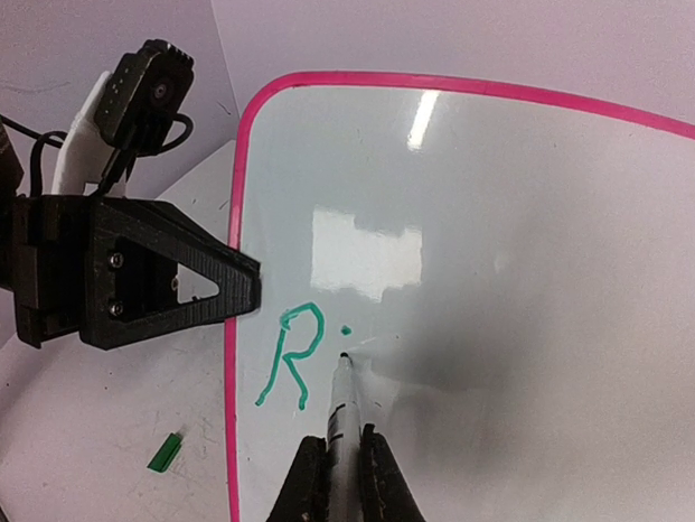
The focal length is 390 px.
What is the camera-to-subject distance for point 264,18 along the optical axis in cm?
59.3

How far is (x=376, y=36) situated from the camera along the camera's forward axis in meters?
0.531

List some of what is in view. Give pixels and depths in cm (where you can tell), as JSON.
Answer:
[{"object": "whiteboard", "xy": [528, 270], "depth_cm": 11.9}, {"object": "marker", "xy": [340, 409]}]

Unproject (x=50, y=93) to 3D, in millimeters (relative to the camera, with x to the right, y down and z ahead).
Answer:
(-439, -249, 420)

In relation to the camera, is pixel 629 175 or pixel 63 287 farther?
pixel 63 287

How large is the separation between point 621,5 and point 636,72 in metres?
0.092

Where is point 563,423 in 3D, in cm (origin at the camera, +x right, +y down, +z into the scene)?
(8.4, 6.3, 12.5)

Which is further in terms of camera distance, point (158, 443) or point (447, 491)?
point (158, 443)

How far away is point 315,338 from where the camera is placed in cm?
14.3

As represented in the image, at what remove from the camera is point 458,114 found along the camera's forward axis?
0.380 feet

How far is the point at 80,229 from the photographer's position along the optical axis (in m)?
0.140

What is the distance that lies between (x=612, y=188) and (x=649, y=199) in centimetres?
1.6

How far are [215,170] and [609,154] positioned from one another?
0.672 metres

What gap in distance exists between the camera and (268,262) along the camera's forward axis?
5.77 inches

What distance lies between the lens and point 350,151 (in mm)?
130

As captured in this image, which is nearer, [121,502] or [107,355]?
[121,502]

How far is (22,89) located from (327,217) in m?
0.561

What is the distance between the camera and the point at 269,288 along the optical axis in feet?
0.482
